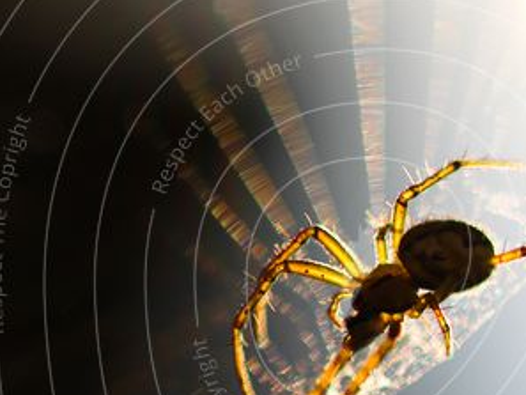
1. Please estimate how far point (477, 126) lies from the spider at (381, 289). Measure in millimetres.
10
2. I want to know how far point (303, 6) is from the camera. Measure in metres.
0.050
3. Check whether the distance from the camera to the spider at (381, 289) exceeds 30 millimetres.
Yes
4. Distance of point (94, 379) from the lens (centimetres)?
4.8
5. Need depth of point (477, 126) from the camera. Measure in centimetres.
5.1
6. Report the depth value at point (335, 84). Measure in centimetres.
5.1
